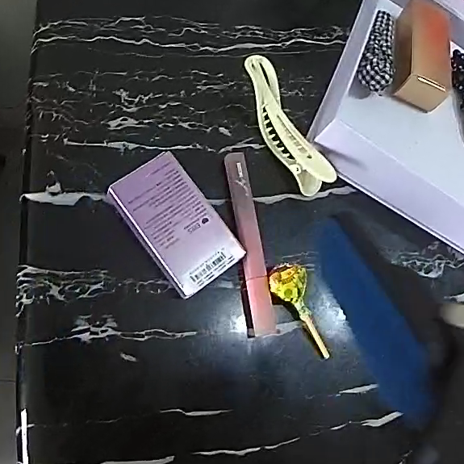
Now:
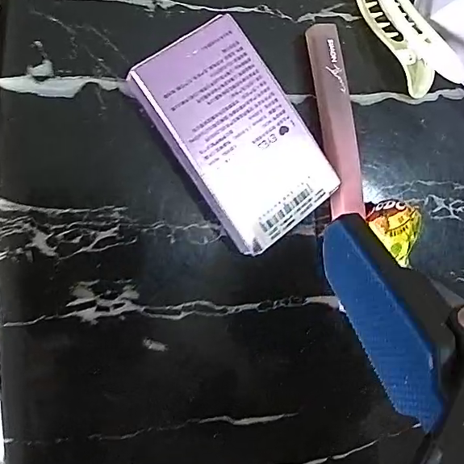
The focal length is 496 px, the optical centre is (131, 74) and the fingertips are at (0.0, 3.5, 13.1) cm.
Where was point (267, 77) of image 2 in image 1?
[194, 189]
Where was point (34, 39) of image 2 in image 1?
[49, 170]
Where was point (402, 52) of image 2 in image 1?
[293, 166]
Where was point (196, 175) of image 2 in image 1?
[151, 250]
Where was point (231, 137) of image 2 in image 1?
[171, 225]
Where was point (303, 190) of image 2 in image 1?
[219, 256]
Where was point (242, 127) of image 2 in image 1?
[177, 219]
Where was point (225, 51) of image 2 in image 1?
[166, 174]
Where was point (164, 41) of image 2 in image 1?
[129, 169]
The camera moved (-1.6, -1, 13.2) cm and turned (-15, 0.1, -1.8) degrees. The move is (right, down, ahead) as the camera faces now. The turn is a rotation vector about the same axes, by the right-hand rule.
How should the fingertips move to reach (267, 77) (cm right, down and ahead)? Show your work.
In image 1: (194, 189)
Lens distortion: small
Corrected for the turn = (194, 189) rotated by (15, -0.1, 1.8) degrees = (190, 59)
Disparity in x = 190 - 267 = -77 px
Pixels from centre = 190 - 131 = 59 px
Depth = (focal length * move right - pixels from centre * move ahead) / disparity = (496 * (-1.6) - 59 * 13.2) / (-77) = (-793.6 - 778.8) / (-77) = -1572.4 / (-77) = 20.4 cm
Right of the camera: about 5.8 cm
Down from the camera: about 0.1 cm
Offset = (right, down, depth) - fingertips = (5.8, 0.1, 20.4) - (0.0, 3.5, 13.1) = (5.8, -3.4, 7.3) cm
Between the fingers? no
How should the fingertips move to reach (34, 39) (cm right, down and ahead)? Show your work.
In image 1: (49, 170)
Lens distortion: small
Corrected for the turn = (49, 170) rotated by (15, -0.1, 1.8) degrees = (48, 36)
Disparity in x = 48 - 34 = 14 px
Pixels from centre = 48 - 131 = -83 px
Depth = (focal length * move right - pixels from centre * move ahead) / disparity = (496 * (-1.6) - (-83) * 13.2) / 14 = (-793.6 - (-1095.6)) / 14 = 302 / 14 = 21.6 cm
Right of the camera = (x - centre x) * depth / focal length = (34 - 131) * 21.6 / 496 = -4.2 cm
Down from the camera = (y - centre y) * depth / focal length = (39 - 74) * 21.6 / 496 = -1.5 cm
Offset = (right, down, depth) - fingertips = (-4.2, -1.5, 21.6) - (0.0, 3.5, 13.1) = (-4.2, -5.0, 8.5) cm
Between the fingers? no
